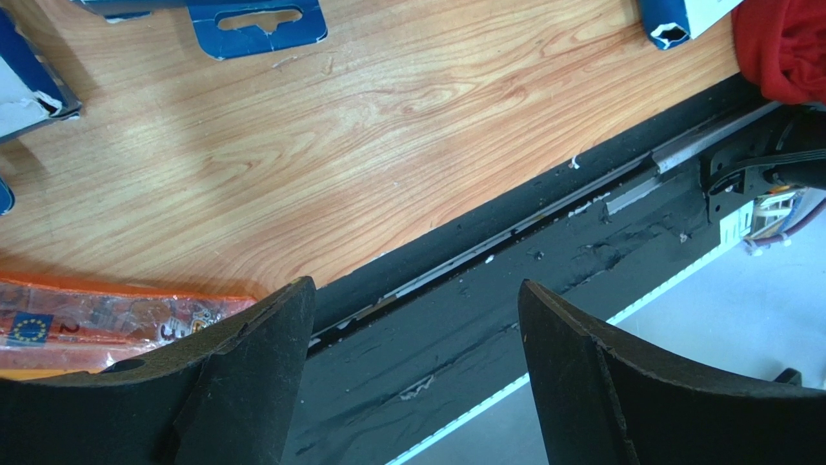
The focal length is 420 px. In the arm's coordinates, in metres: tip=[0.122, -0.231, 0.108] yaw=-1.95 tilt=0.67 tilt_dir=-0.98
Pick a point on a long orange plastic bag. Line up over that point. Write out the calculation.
Long orange plastic bag: pixel (79, 323)
Spot straight below the gripper: (344, 215)
Error right in the image ≈ -0.125 m
Error up in the image ≈ -0.029 m
Image right, in the arm's axes = (cos(yaw), sin(yaw)) = (cos(-1.95), sin(-1.95)) = (-0.370, -0.929)
Image up, in the arm's axes = (-sin(yaw), cos(yaw)) = (0.929, -0.370)
Move = error right × image right + error up × image up = -0.125 × (-0.370, -0.929) + (-0.029) × (0.929, -0.370) = (0.019, 0.127) m
Goal = tip + move = (0.122, -0.231) + (0.019, 0.127) = (0.141, -0.104) m
Distance to move = √(0.019² + 0.127²) = 0.128 m
Lined up to begin with (within 0.02 m)? 0.128 ≥ 0.02, so no
